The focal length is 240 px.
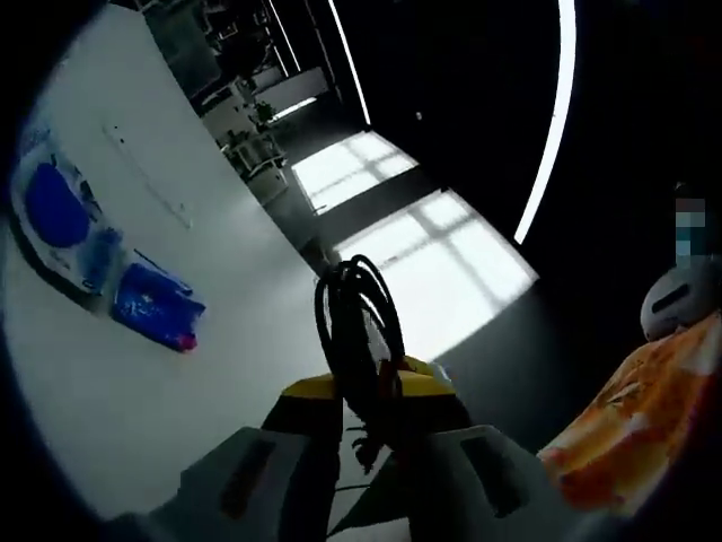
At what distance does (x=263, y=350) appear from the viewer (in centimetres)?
42.6

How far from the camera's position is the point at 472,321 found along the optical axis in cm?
217.6

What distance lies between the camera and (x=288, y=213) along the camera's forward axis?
1.44 meters

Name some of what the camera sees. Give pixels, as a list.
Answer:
- white desk [135, 373]

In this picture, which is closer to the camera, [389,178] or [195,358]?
[195,358]

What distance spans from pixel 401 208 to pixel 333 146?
229.2cm

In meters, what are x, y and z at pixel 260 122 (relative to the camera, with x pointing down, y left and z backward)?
(-2.094, 1.553, -2.713)

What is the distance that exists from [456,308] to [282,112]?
5563 mm

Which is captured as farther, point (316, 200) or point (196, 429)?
point (316, 200)

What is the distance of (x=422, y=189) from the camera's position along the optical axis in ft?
10.44

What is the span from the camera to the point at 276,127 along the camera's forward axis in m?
4.91

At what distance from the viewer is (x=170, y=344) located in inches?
7.79

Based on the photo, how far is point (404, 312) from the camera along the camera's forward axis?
2.40m

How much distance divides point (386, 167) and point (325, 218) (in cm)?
133.7

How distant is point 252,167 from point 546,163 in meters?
3.31

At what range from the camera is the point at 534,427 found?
56.88 inches

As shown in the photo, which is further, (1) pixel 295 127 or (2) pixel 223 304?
(1) pixel 295 127

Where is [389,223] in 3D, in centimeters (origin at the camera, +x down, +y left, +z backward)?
(-57.1, -27.8, -298.8)
